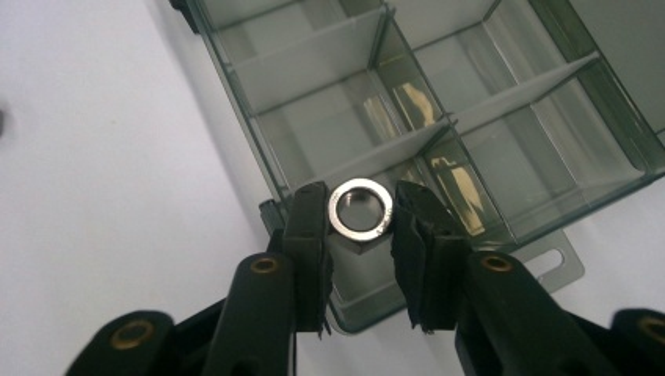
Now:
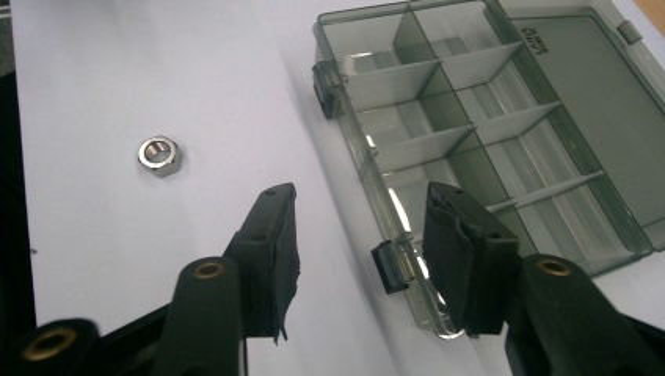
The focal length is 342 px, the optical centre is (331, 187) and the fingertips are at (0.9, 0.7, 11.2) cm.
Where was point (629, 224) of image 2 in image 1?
[639, 131]
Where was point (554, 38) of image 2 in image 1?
out of view
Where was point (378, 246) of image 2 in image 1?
[266, 203]
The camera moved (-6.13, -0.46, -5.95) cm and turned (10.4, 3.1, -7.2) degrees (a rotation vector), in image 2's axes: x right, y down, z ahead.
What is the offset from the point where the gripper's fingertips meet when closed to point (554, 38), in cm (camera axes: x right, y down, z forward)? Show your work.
Match in image 1: out of view, so can't triangulate
Estimated depth ≈ 27.2 cm
Right of the camera ≈ 17.9 cm
Down from the camera ≈ -12.0 cm
Offset = (right, down, depth) − fingertips = (17.9, -12.0, 27.2) − (0.9, 0.7, 11.2) = (17.0, -12.7, 16.0) cm
Between the fingers? no
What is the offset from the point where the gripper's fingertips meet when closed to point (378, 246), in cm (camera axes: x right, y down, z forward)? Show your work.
Match in image 1: (266, 203)
Lens distortion: small
With the camera's turn undone = (266, 203) rotated by (-10.4, -3.1, 7.2) degrees = (239, 257)
Disparity in x = 239 − 378 = -139 px
Pixels from centre = 239 − 331 = -92 px
Depth = (focal length × move right − pixels from centre × move ahead) / disparity = (342 × (-6.13) − (-92) × (-5.95)) / (-139) = (-2096.46 − 547.4) / (-139) = -2643.86 / (-139) = 19.0 cm
Right of the camera = (x − centre x) × depth / focal length = (378 − 331) × 19.0 / 342 = 2.6 cm
Down from the camera = (y − centre y) × depth / focal length = (246 − 187) × 19.0 / 342 = 3.3 cm
Offset = (right, down, depth) − fingertips = (2.6, 3.3, 19.0) − (0.9, 0.7, 11.2) = (1.7, 2.6, 7.8) cm
Between the fingers? no
